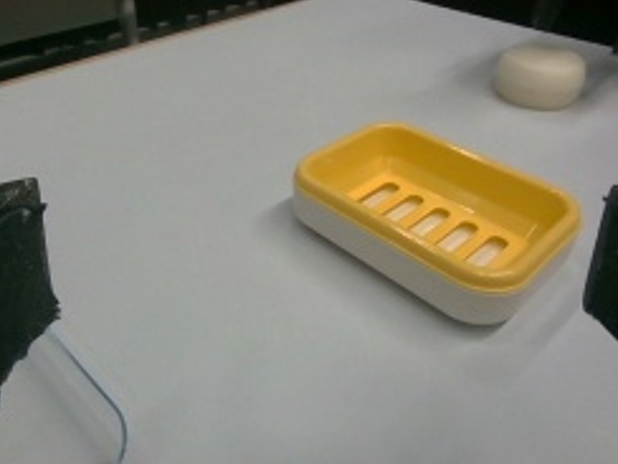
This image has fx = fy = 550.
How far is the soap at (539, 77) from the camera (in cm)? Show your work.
True span ≈ 5.0 cm
Opposite edges: (539, 46), (539, 107)
Span in pixels = 107 - 46 = 61 px
Distance = focal length * true span / span in pixels = 550 * 5.0 / 61 = 45.1 cm
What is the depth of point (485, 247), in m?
0.29
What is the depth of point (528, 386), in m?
0.23
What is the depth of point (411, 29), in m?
0.61
